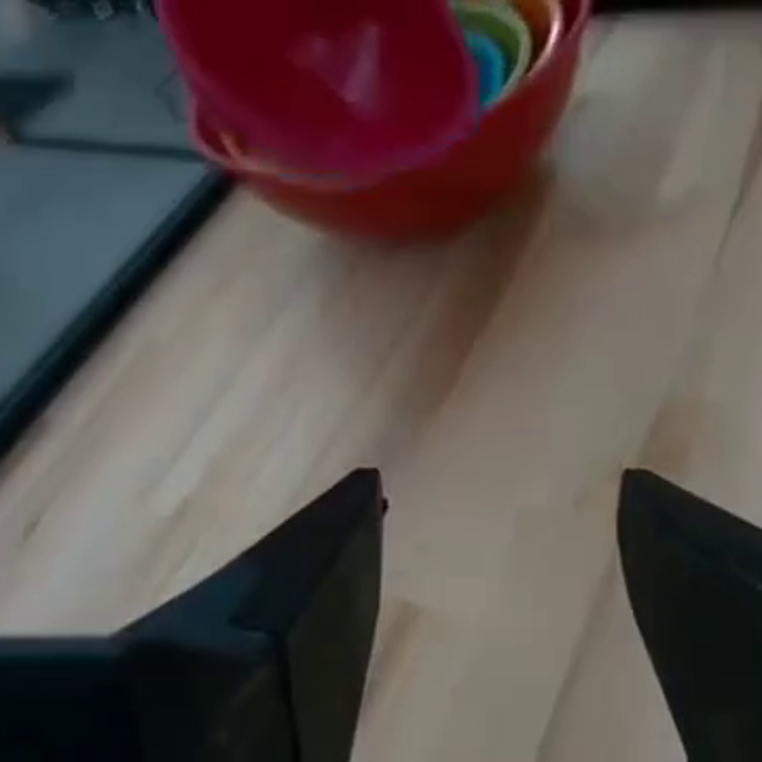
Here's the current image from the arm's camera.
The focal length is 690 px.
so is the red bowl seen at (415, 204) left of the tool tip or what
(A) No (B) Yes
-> B
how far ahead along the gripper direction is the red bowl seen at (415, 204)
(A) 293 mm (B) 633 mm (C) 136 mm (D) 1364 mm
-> A
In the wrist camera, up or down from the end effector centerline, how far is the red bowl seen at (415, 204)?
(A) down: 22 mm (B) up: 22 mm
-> B
